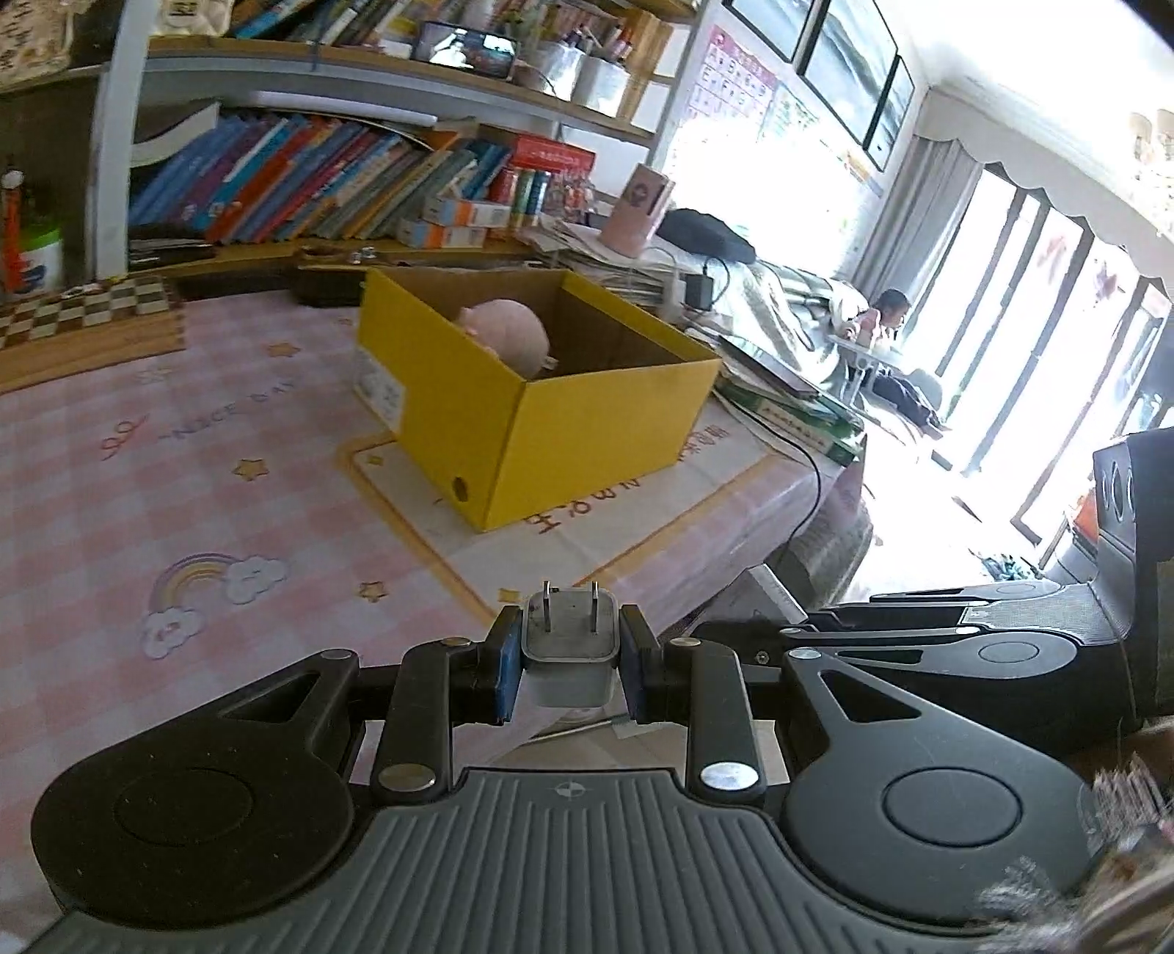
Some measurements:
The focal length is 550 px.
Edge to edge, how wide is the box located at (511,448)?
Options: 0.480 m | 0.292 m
0.292 m
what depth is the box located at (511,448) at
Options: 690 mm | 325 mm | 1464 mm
325 mm
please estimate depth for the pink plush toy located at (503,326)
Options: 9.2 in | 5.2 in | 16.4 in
16.4 in
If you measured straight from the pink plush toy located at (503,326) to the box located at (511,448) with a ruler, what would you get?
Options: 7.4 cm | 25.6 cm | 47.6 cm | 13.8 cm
13.8 cm
